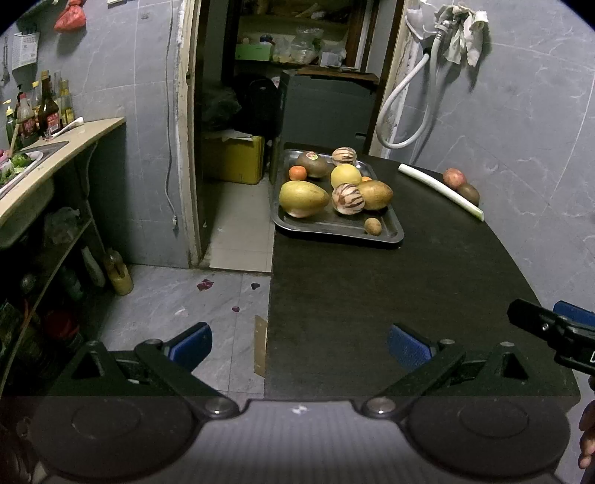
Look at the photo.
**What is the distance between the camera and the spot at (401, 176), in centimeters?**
64 centimeters

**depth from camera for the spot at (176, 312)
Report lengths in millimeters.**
1134 millimeters

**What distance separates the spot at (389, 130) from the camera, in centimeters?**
92 centimeters

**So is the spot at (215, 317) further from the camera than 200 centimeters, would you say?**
Nope

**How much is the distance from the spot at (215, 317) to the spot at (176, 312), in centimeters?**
18 centimeters

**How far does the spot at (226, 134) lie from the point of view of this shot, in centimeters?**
169 centimeters

